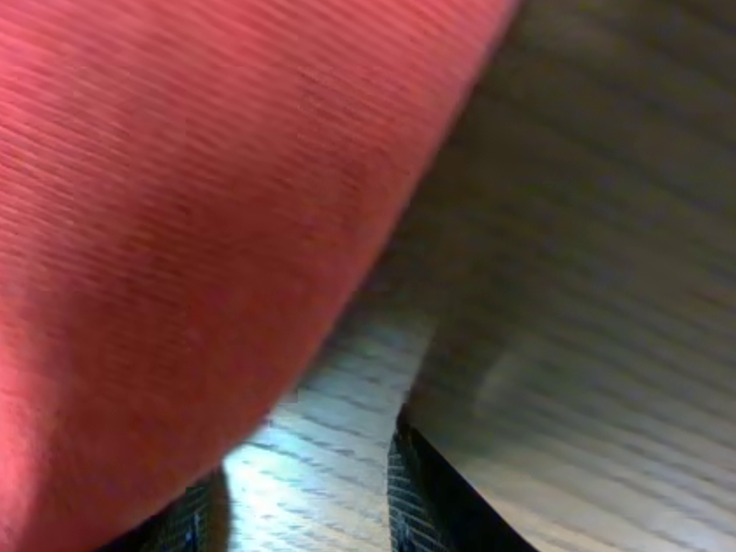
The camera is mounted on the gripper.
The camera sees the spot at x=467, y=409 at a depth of 9.3 centimetres.
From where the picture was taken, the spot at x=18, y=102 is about 6.9 centimetres away.
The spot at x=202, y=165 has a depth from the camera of 7.3 centimetres.
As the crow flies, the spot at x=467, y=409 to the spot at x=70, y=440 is 6.4 centimetres.
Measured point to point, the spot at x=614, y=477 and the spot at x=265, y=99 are 8.2 centimetres apart.
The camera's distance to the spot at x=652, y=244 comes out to 8.2 centimetres.
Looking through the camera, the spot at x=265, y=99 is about 7.1 centimetres away.
